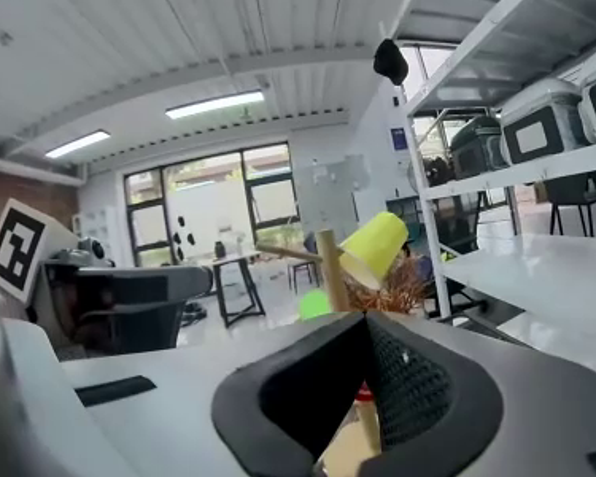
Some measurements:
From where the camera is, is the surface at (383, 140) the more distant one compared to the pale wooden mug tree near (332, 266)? yes
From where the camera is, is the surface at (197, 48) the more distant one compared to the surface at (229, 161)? no
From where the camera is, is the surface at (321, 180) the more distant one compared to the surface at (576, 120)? yes
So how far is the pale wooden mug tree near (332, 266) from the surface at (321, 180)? 3.80 m
